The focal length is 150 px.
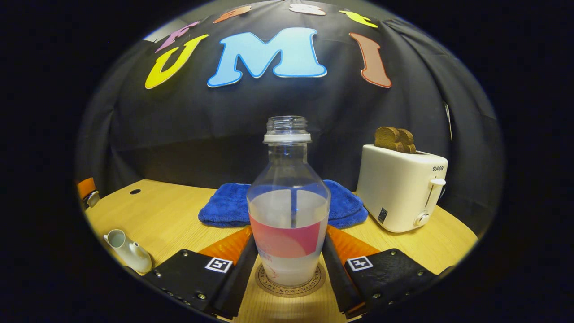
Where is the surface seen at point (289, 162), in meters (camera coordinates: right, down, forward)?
(0.001, -0.002, 0.095)

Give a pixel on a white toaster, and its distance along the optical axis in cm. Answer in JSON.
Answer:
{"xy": [401, 188], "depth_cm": 15.6}

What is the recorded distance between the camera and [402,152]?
167mm

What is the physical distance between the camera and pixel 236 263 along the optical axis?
0.069 meters

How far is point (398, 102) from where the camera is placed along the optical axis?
0.312 metres

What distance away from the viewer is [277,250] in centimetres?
8.7

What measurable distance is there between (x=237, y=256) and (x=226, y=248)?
14 millimetres

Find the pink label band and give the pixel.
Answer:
(289,242)

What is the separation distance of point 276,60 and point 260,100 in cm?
14.6

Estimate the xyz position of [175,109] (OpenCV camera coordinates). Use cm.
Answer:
(-36.2, -20.3, 31.8)

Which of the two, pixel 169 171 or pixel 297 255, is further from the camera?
pixel 169 171

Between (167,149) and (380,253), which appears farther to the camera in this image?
(167,149)

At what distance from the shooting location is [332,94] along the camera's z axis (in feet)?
0.994

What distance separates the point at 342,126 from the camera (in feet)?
1.066

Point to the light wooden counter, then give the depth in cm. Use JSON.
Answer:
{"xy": [179, 215], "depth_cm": 21.6}

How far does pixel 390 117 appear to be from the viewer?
32.3cm

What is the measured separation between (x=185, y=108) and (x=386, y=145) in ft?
1.723

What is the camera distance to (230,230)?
0.642 feet

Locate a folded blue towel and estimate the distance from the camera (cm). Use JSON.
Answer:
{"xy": [224, 207], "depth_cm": 21.9}

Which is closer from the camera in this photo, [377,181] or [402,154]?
[402,154]

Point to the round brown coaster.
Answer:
(290, 290)

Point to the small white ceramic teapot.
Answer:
(128, 251)

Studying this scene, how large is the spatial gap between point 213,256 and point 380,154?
0.276m
